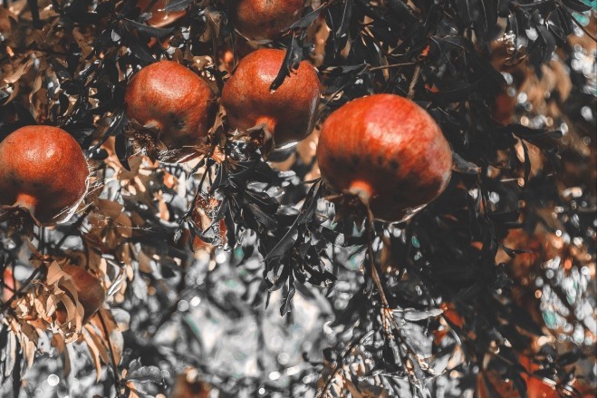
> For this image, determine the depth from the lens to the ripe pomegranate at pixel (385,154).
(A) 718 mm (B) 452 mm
A
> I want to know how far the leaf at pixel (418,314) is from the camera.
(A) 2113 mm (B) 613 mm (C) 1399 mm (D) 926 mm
D
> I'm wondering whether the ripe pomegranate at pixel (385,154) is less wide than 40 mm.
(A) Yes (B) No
B
